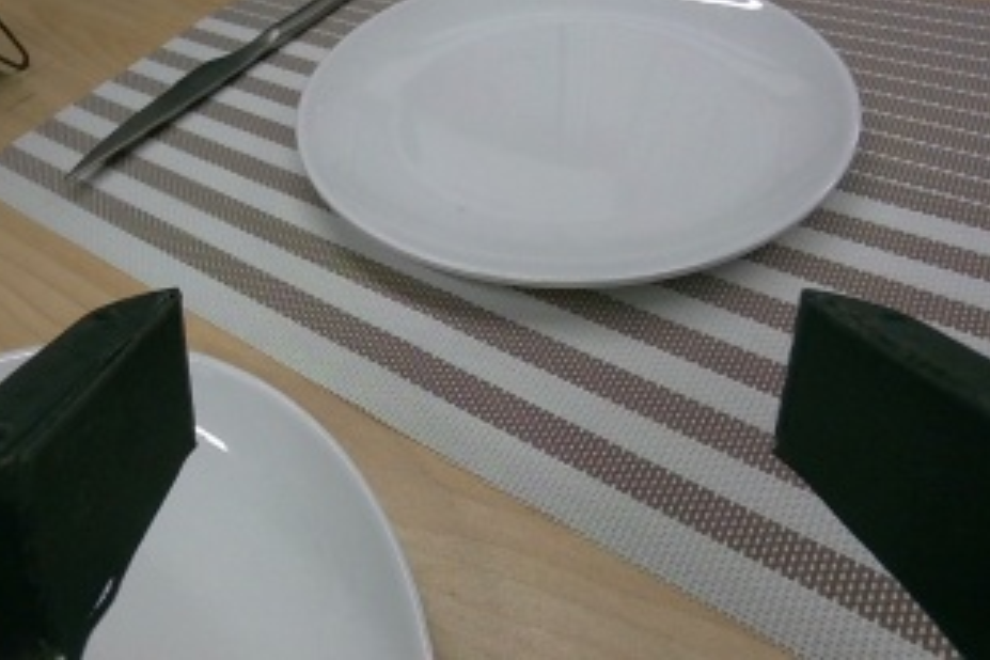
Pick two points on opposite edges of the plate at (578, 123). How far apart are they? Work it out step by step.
Actual size ≈ 19.3 cm
Opposite edges: (299, 124), (857, 124)
Apparent size = 857 − 299 = 558 px
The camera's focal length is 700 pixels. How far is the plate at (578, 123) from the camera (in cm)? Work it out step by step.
Depth = focal length × actual size / apparent size = 700 × 19.3 / 558 = 24.2 cm
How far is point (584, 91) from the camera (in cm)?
28.0
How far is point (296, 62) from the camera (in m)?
0.331
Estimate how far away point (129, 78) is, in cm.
34.2
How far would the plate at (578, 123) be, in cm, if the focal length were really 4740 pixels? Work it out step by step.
Depth = focal length × actual size / apparent size = 4740 × 19.3 / 558 = 163.9 cm
